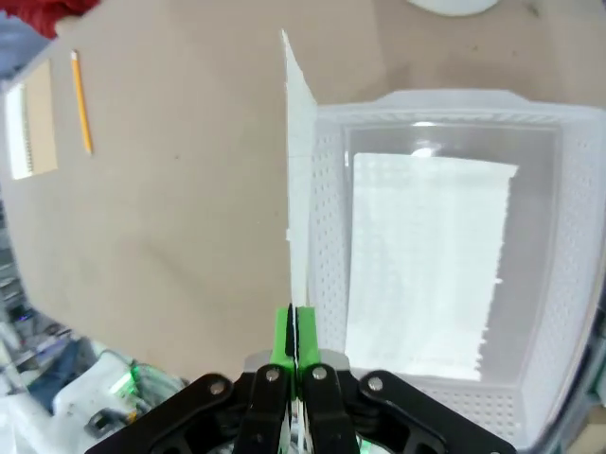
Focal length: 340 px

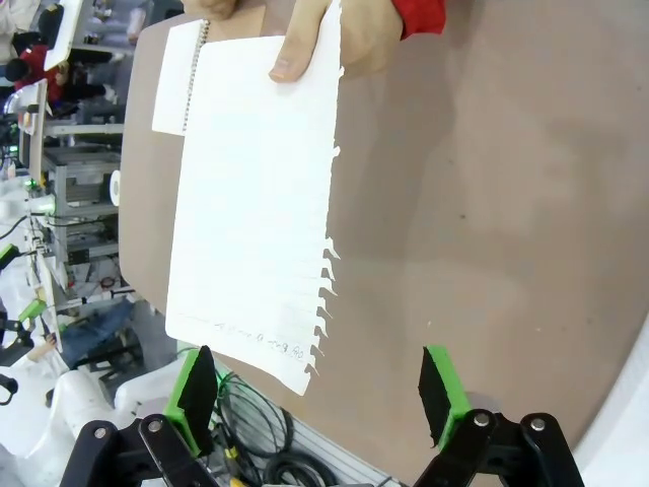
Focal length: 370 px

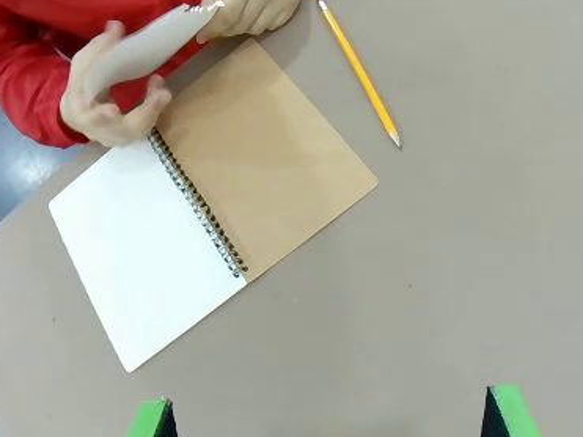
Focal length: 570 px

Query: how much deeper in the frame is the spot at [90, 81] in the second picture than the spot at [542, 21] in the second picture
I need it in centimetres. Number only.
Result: 265.5
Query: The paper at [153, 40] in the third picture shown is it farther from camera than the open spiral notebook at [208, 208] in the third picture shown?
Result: Nope
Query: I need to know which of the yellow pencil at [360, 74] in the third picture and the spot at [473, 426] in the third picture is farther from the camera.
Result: yellow pencil at [360, 74] in the third picture
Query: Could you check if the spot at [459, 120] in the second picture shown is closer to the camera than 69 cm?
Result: Yep
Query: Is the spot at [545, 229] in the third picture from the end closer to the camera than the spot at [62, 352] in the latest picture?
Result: Yep
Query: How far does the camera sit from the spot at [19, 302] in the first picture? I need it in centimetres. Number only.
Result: 178.2
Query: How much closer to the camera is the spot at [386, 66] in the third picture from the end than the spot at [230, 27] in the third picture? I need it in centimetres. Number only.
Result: 25.1
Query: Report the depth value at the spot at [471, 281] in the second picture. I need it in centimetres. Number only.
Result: 32.8
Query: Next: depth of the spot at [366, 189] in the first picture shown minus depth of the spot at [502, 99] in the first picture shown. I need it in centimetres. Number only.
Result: 12.4
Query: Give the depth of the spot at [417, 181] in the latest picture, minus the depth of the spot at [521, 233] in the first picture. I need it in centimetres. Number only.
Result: 21.0
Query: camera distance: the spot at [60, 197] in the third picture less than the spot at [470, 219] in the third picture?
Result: Nope
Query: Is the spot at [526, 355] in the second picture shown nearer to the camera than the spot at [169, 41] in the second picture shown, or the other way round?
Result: spot at [526, 355] in the second picture shown
